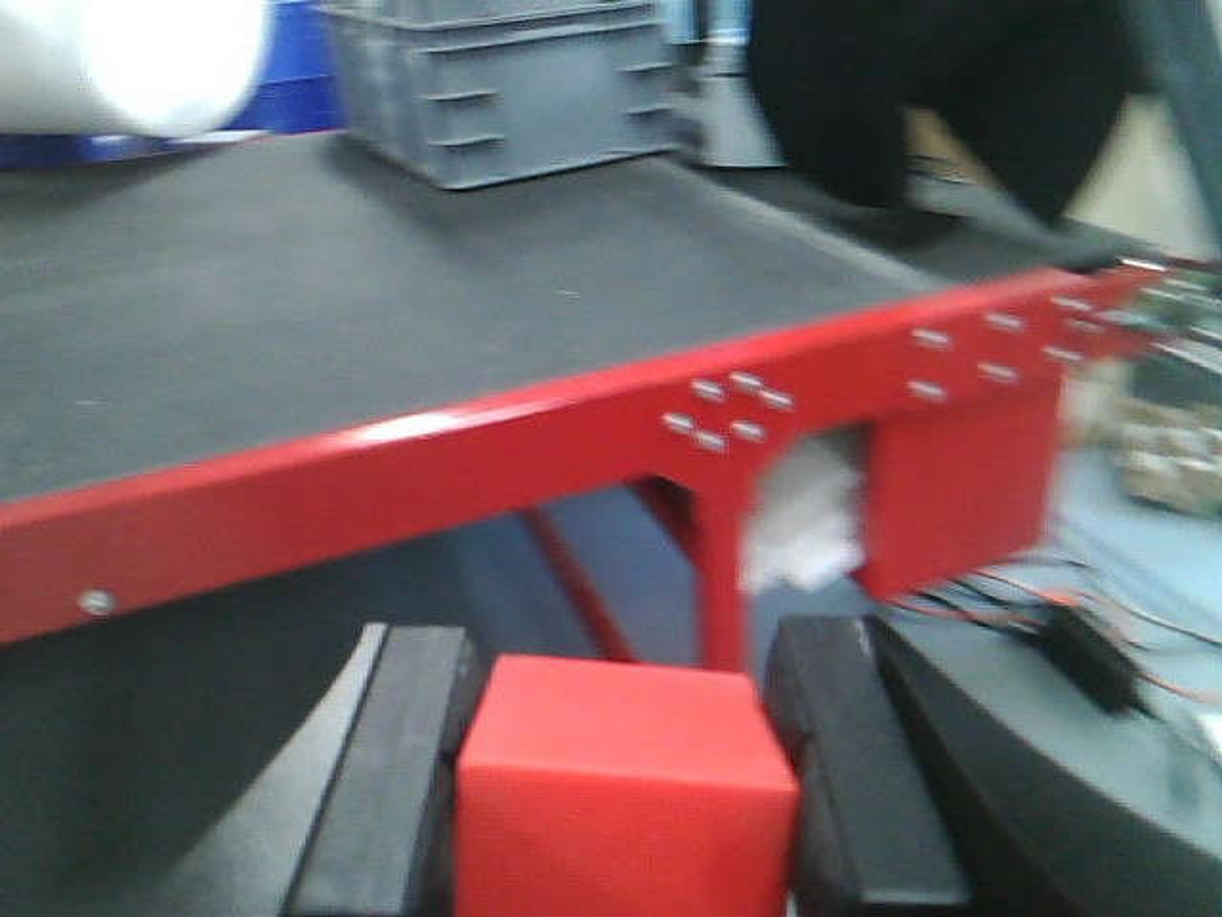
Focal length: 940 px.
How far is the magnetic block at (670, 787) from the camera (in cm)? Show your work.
Actual size: about 3.4 cm
Edges: (457, 787), (797, 787)
Size in pixels = 797 - 457 = 340 px
Distance = focal length * actual size / size in pixels = 940 * 3.4 / 340 = 9.4 cm
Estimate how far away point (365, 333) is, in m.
0.935
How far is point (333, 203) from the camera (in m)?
1.413
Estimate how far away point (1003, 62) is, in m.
0.910
